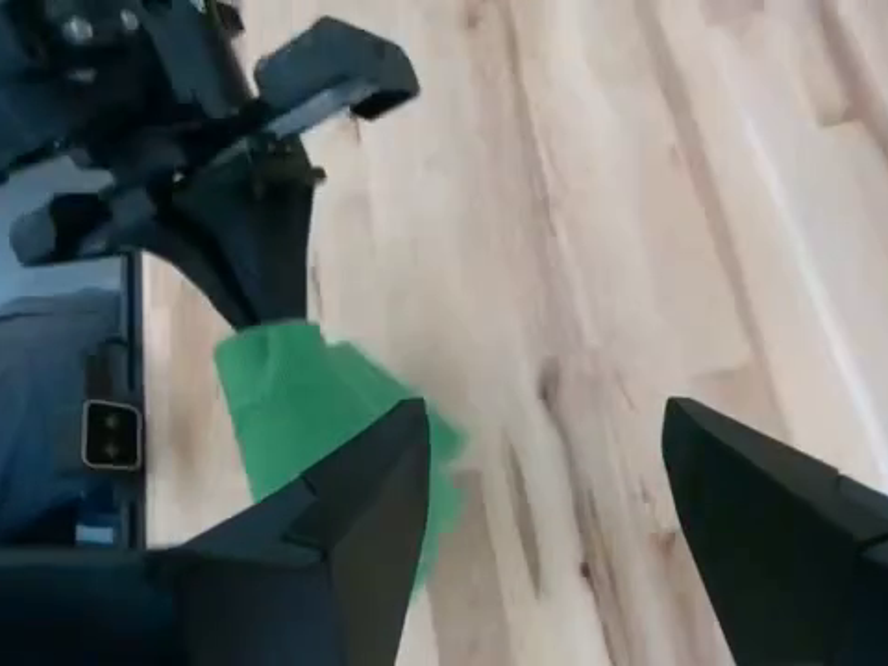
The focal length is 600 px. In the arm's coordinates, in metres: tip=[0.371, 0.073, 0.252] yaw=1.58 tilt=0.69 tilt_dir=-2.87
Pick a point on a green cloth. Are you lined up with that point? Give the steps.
Green cloth: pixel (309, 391)
Spot straight below the gripper: (605, 490)
Gap right in the picture ≈ -0.108 m
Gap up in the picture ≈ 0.033 m
Picture right, in the arm's axes = (cos(yaw), sin(yaw)) = (cos(1.58), sin(1.58)) = (-0.009, 1.000)
Picture up, in the arm's axes = (-sin(yaw), cos(yaw)) = (-1.000, -0.009)
Move = gap right × picture right + gap up × picture up = -0.108 × (-0.009, 1.000) + 0.033 × (-1.000, -0.009) = (-0.032, -0.108) m
New position = tip + move = (0.371, 0.073) + (-0.032, -0.108) = (0.339, -0.035) m
Distance to move = √((-0.032)² + (-0.108)²) = 0.113 m
Lined up (within 0.02 m)? 0.113 ≥ 0.02, so no
